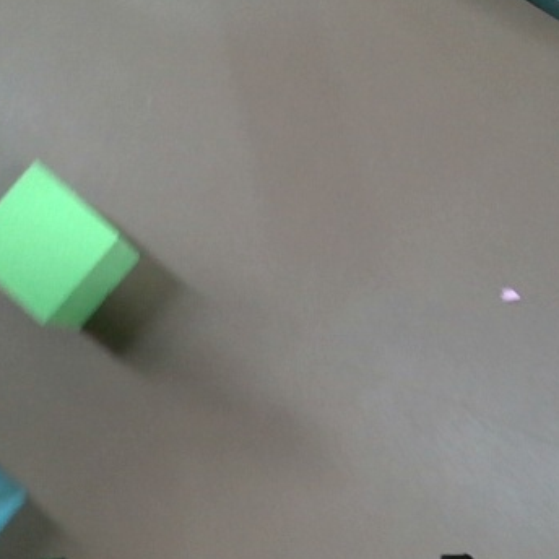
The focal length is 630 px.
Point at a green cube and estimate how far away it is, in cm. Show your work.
Location: (43, 244)
Edges: (12, 297), (89, 207)
Size in the image = √((89 − 12)² + (297 − 207)²) = 118 px
Actual size ≈ 6.2 cm
Distance from the camera = focal length × actual size / size in the image = 630 × 6.2 / 118 = 33.1 cm
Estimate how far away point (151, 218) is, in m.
0.39
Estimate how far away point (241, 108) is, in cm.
39.0
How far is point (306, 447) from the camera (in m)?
0.38
